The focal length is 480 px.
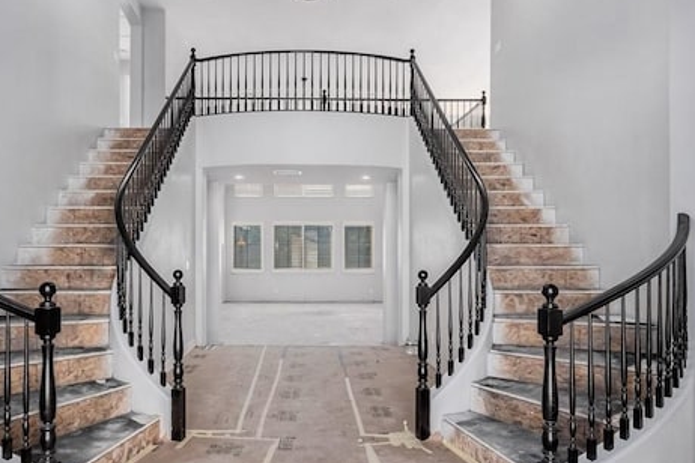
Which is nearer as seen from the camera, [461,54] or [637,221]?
[637,221]

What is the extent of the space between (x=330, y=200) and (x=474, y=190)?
8.91 metres

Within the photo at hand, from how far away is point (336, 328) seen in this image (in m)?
8.68

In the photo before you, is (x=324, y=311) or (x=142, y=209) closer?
(x=142, y=209)

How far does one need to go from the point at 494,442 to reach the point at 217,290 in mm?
4724

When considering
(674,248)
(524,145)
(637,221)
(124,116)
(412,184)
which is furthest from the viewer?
(124,116)

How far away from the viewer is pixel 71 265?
3864mm

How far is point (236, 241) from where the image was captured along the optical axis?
13.0 meters

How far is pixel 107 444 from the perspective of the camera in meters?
2.58

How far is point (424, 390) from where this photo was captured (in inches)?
132

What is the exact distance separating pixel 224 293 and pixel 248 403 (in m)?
9.03

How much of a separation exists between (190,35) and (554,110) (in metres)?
6.67

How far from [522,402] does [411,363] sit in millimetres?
2701

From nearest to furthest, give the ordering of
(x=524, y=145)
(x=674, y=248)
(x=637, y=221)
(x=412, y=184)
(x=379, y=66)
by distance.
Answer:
(x=674, y=248), (x=637, y=221), (x=524, y=145), (x=412, y=184), (x=379, y=66)

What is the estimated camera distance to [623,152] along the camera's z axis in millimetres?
3821

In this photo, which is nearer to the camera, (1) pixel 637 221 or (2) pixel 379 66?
(1) pixel 637 221

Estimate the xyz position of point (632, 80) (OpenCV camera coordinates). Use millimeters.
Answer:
(2041, -1091, 3687)

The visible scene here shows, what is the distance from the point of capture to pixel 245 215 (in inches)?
510

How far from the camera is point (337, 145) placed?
6.83m

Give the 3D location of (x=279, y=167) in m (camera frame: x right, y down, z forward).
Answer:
(-1.02, -0.93, 6.89)

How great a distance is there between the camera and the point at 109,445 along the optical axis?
2570 millimetres

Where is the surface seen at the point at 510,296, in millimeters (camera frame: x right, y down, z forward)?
(1239, 508, 3805)

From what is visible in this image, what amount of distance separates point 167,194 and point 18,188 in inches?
59.4
